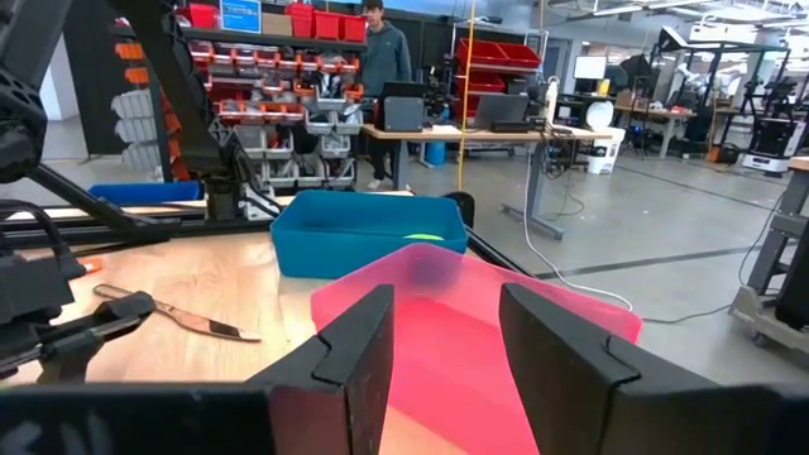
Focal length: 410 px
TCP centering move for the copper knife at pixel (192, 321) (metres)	0.239 left and 0.188 down
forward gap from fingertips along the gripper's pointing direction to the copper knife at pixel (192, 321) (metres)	0.275
